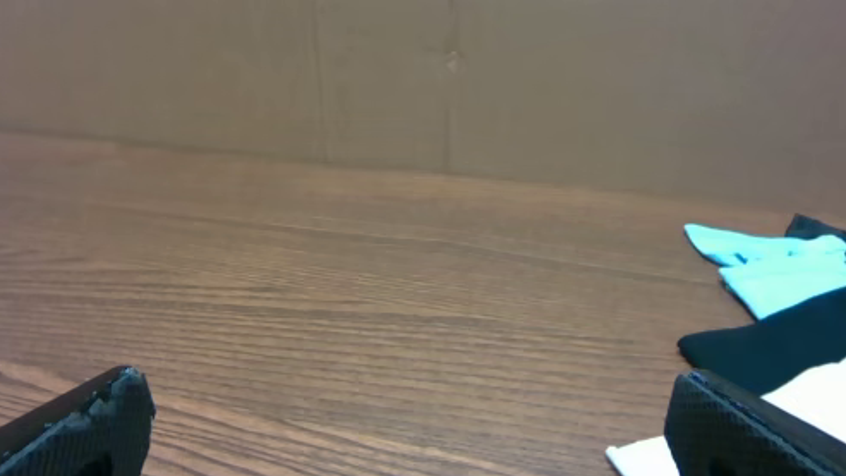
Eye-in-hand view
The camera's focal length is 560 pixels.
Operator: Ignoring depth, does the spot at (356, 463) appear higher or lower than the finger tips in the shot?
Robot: lower
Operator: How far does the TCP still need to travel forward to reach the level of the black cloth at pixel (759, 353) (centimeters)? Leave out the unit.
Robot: 21.3
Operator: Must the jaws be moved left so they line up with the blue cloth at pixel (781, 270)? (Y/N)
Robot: N
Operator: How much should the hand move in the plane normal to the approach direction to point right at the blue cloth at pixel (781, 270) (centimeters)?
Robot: 29.1 right, then 16.4 down
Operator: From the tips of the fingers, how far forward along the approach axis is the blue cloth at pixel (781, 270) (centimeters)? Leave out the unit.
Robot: 30.0
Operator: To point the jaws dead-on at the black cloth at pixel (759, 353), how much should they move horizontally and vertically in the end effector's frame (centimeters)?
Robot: 22.6 right, then 17.2 down
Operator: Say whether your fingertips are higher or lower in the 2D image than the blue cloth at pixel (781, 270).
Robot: lower
